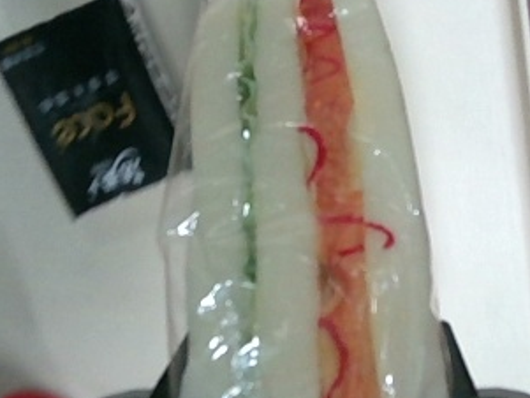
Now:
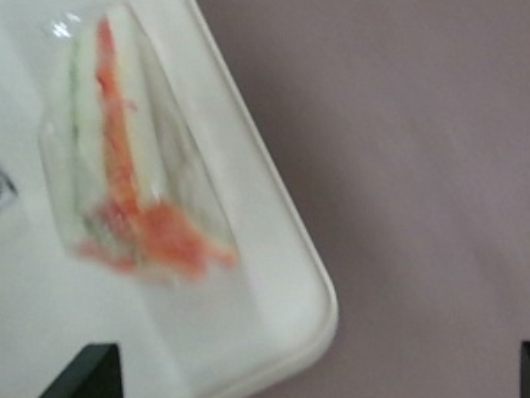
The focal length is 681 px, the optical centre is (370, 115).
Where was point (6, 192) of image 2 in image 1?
[202, 160]
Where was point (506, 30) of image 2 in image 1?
out of view
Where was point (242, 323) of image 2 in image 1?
out of view
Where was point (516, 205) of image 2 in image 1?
out of view
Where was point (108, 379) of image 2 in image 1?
on the gripper
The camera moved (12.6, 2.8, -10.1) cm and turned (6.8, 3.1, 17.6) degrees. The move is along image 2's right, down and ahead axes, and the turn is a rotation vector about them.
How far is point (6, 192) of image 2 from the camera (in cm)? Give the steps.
Same point in image 1: (202, 160)
Lens distortion: small
Without the rotation = (202, 160) rotated by (-6.8, -3.1, -17.6) degrees = (194, 299)
Disparity in x = 194 - 6 = 188 px
Pixels from centre = 194 - 370 = -176 px
Depth = (focal length * move right - pixels from centre * move ahead) / disparity = (681 * 12.6 - (-176) * (-10.1)) / 188 = (8580.6 - 1777.6) / 188 = 6803 / 188 = 36.2 cm
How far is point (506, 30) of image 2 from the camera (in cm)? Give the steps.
Same point in image 1: out of view, so can't triangulate
Depth by eye: about 38.9 cm
